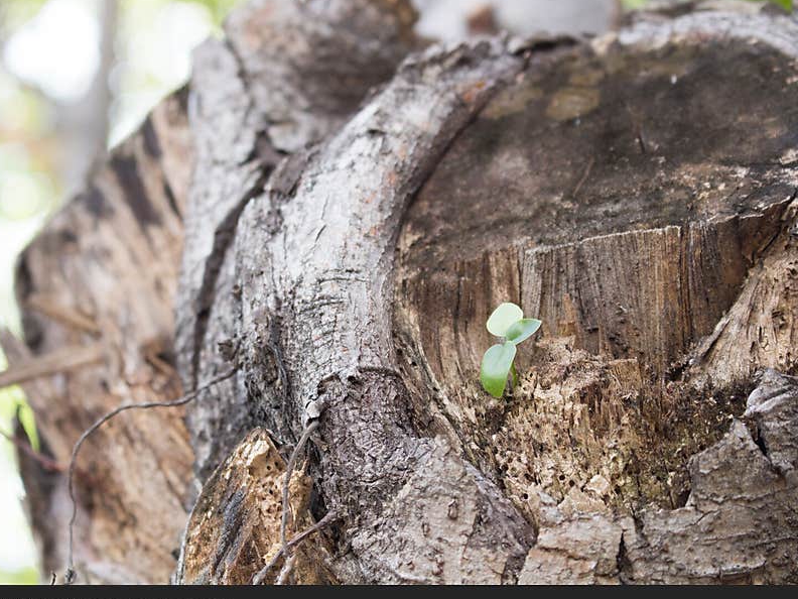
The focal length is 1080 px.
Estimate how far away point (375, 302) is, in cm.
36.8
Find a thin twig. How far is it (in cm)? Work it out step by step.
Position in the image: (94, 428)
Edges: (65, 583), (233, 367)
Apparent span = √((233 − 65)² + (583 − 367)²) = 274 px
Real span ≈ 9.7 cm
Depth = focal length × real span ÷ apparent span = 1080 × 9.7 ÷ 274 = 38.2 cm
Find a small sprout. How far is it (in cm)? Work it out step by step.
Position in the image: (505, 348)
Edges: (491, 394), (516, 306)
Apparent span = √((516 − 491)² + (394 − 306)²) = 91 px
Real span ≈ 3.0 cm
Depth = focal length × real span ÷ apparent span = 1080 × 3.0 ÷ 91 = 35.6 cm
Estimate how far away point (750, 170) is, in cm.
37.1
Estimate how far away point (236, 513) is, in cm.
34.6
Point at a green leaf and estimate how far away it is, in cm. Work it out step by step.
Position in the image: (497, 368)
Edges: (490, 393), (506, 341)
Apparent span = √((506 − 490)² + (393 − 341)²) = 54 px
Real span ≈ 1.8 cm
Depth = focal length × real span ÷ apparent span = 1080 × 1.8 ÷ 54 = 36.0 cm
